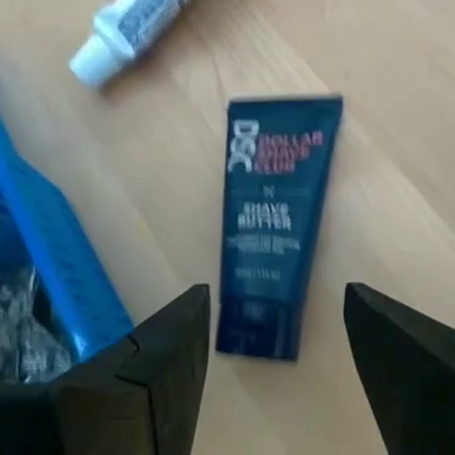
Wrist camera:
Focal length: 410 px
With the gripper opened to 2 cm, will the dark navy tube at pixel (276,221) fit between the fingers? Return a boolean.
False

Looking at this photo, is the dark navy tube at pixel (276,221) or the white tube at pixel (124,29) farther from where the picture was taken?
The white tube.

